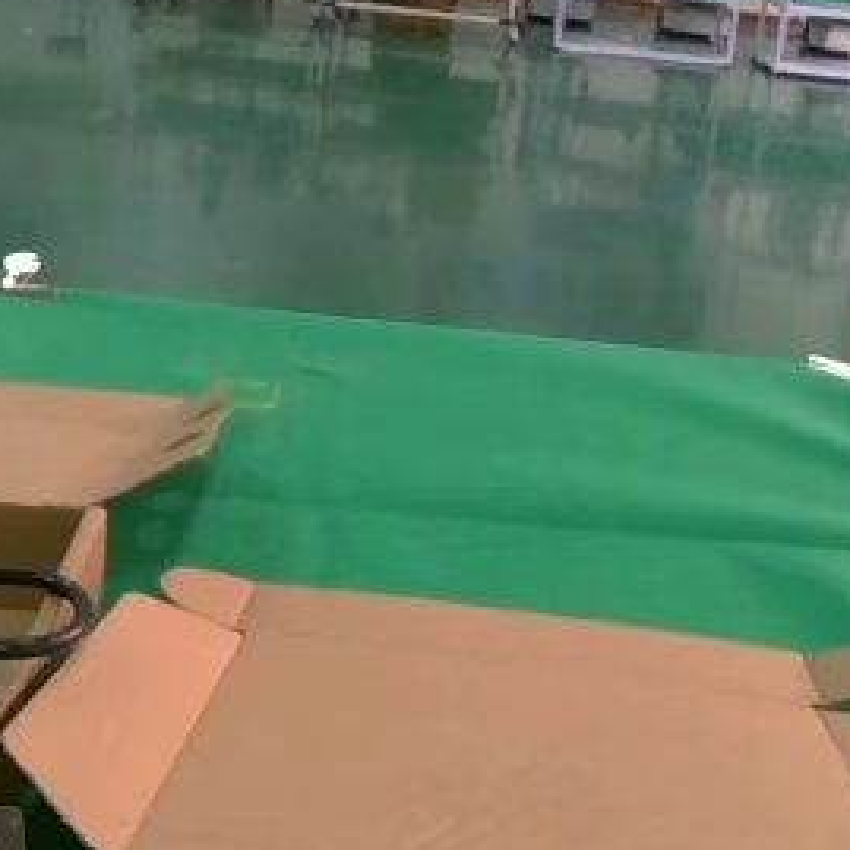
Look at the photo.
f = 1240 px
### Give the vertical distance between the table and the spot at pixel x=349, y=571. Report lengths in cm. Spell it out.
Zero centimetres

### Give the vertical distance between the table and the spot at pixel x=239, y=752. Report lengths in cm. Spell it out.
Three centimetres

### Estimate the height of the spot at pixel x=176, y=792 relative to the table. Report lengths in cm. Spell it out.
Four centimetres

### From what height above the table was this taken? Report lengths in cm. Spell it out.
Thirty-one centimetres

